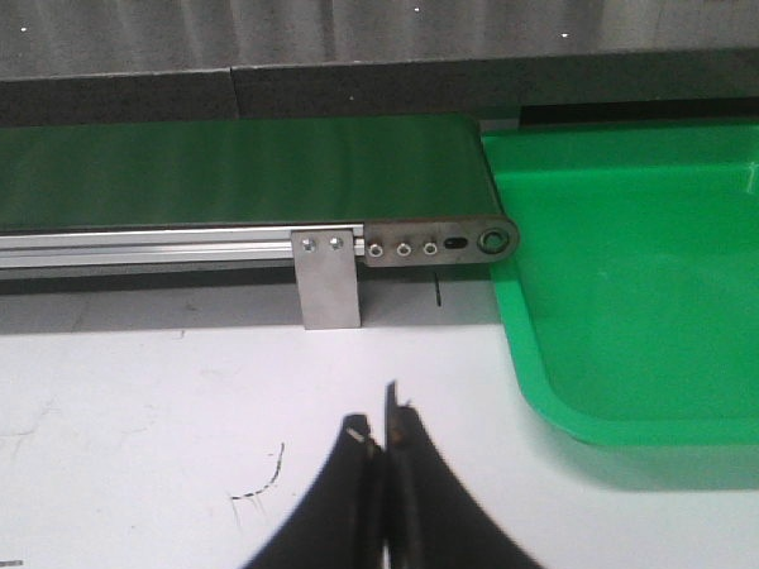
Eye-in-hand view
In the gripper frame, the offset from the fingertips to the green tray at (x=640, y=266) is 16.9 cm to the right, 5.7 cm down and 28.6 cm forward.
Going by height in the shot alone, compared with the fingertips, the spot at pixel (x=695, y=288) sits higher.
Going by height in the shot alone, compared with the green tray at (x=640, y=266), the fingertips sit lower.
